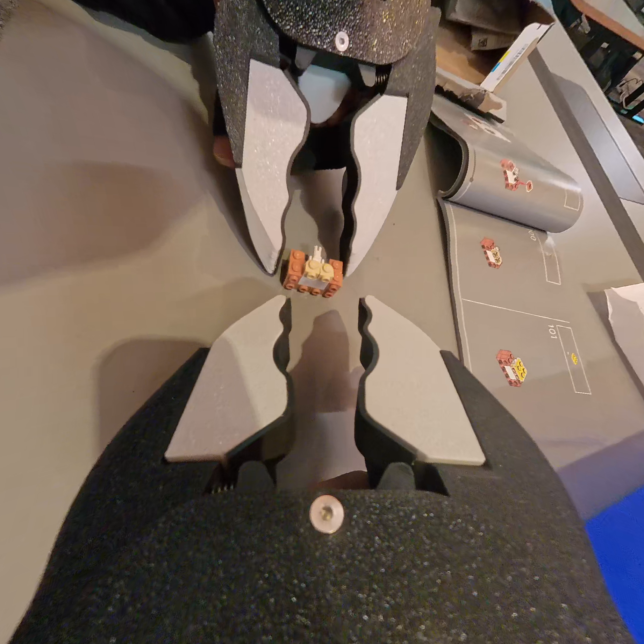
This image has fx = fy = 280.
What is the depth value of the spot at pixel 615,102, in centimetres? The spot at pixel 615,102 sits 322.9 centimetres from the camera.
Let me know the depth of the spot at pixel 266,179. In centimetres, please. Measured from the camera, the spot at pixel 266,179 is 13.4 centimetres away.
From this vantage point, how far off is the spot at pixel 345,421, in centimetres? The z-distance from the camera to the spot at pixel 345,421 is 15.3 centimetres.
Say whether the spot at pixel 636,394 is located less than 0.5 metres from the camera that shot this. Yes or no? yes
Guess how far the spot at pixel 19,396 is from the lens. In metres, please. From where the picture was taken, the spot at pixel 19,396 is about 0.115 metres away.
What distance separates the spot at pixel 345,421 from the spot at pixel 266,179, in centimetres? The spot at pixel 266,179 lies at a distance from the spot at pixel 345,421 of about 12.9 centimetres.
